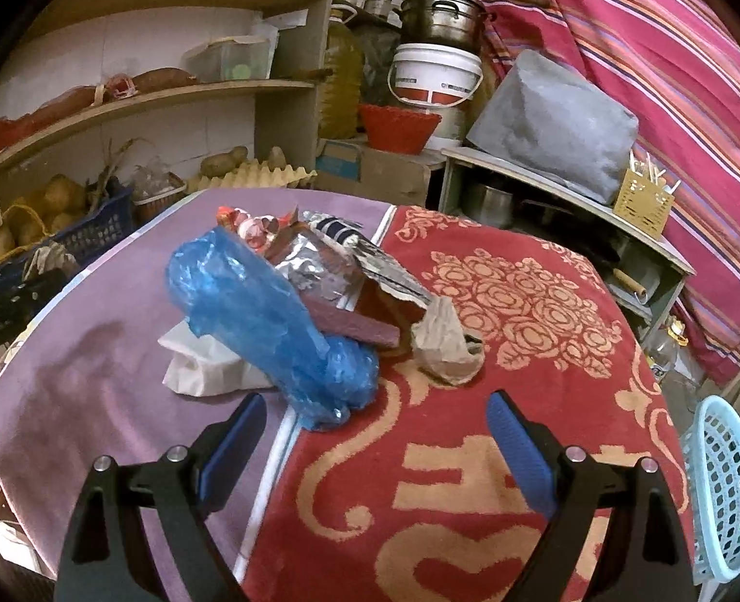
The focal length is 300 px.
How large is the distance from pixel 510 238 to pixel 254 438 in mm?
418

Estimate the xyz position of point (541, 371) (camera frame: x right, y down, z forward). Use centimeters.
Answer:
(13.9, 5.7, 20.8)

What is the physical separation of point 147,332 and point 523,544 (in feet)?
1.00

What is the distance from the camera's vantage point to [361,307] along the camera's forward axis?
25.1 cm

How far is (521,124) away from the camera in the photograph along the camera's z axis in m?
0.66

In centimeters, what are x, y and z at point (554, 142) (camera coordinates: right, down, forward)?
(48.4, -42.3, 59.2)

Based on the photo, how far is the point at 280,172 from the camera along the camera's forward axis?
0.74m

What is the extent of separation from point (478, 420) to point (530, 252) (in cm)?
29.8

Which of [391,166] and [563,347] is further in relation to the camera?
[391,166]

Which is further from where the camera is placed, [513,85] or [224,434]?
[513,85]

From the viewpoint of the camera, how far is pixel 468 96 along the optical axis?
753 mm

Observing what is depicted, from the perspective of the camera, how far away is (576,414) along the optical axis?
0.571 ft

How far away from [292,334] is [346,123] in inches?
36.65

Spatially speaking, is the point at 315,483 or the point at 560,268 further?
the point at 560,268

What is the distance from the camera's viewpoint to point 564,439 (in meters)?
0.16

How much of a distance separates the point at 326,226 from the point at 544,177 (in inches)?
29.30

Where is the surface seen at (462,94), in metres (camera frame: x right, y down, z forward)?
(0.287, -0.656, 0.743)

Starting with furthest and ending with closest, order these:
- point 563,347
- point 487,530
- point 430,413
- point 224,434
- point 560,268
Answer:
point 560,268, point 563,347, point 430,413, point 487,530, point 224,434

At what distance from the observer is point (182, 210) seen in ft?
1.30

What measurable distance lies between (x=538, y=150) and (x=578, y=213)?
0.27 meters

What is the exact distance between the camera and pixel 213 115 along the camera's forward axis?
0.65 m

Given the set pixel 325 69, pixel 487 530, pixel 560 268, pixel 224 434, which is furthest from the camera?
pixel 325 69

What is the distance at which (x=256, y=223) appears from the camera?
0.23 meters
